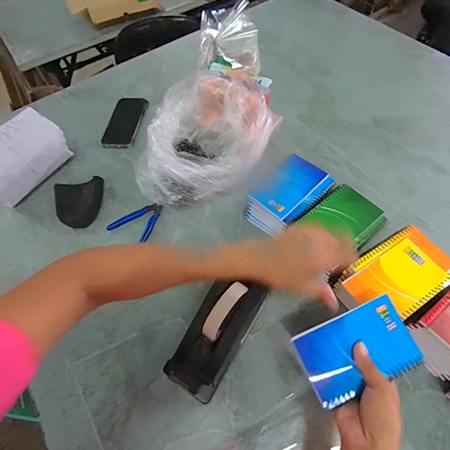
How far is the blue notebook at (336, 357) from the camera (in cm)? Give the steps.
Edges: (308, 379), (407, 329)
Real size ≈ 13.2 cm
Apparent size = √((407 - 308)² + (379 - 329)²) = 111 px
Focal length ≈ 300 px
Depth = focal length · real size / apparent size = 300 · 13.2 / 111 = 35.7 cm
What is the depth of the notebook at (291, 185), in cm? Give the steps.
Edges: (269, 211), (316, 166)
Real size ≈ 11.4 cm
Apparent size = √((316 - 269)² + (211 - 166)²) = 65 px
Depth = focal length · real size / apparent size = 300 · 11.4 / 65 = 52.6 cm
